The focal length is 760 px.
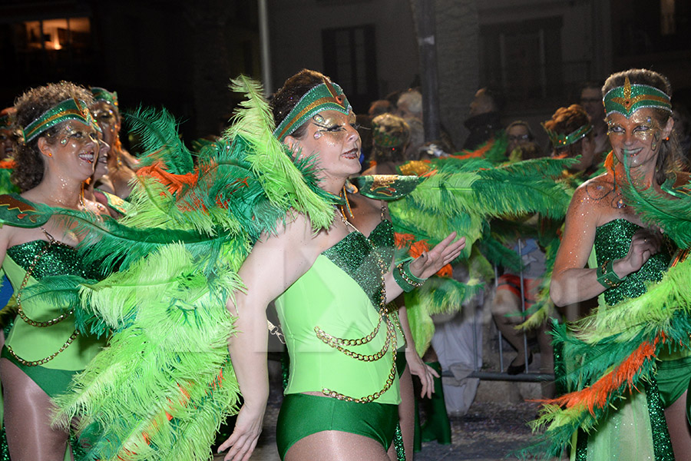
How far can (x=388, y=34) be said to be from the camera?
7.42m

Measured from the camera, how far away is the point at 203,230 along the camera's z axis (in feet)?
7.46

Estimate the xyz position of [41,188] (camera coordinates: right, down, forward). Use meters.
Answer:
(-1.36, -0.19, 3.41)

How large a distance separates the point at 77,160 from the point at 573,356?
227 cm

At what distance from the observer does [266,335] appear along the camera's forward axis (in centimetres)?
206

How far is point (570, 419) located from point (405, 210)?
149cm

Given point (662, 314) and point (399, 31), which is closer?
point (662, 314)

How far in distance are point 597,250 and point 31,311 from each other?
7.39 ft

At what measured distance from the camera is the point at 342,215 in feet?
8.13

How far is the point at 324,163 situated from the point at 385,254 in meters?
0.99

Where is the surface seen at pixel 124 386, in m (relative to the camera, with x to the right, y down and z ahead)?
(-0.64, 0.45, 2.22)

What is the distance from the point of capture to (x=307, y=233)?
214 centimetres

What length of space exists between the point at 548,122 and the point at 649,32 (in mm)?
7071

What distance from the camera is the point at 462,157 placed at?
4379 millimetres

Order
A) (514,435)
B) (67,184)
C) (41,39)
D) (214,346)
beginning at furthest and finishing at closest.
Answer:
(41,39), (514,435), (67,184), (214,346)

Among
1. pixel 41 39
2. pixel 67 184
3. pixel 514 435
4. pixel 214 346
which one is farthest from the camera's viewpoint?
pixel 41 39

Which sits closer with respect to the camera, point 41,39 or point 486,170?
point 486,170

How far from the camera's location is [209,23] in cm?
1284

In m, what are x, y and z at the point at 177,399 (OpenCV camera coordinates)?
(-0.51, 0.52, 2.33)

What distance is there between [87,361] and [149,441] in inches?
35.1

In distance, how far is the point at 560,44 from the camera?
9.02 meters

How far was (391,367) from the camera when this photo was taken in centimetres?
231

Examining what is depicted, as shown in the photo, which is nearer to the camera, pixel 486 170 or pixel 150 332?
pixel 150 332
